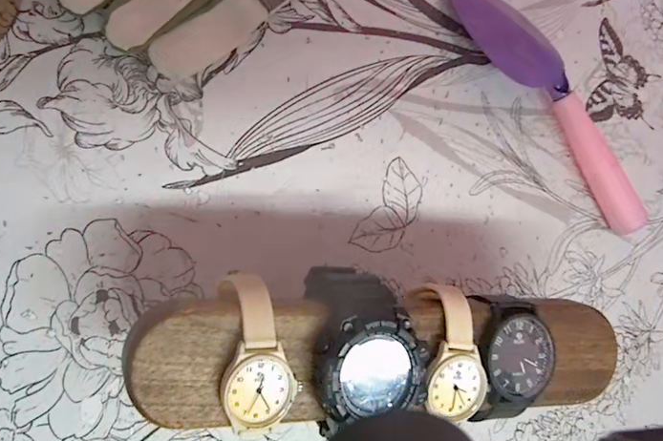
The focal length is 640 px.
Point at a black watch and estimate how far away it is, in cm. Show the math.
Pixel: (369, 354)
Edge pixels: (318, 348), (410, 324)
Size in the image = sqrt((410 - 318)^2 + (348 - 324)^2) = 95 px
True size: about 4.2 cm
Depth = focal length * true size / size in the image = 640 * 4.2 / 95 = 28.3 cm
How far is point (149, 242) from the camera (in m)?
0.361
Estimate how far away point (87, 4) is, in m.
0.371
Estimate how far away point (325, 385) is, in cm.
27.6
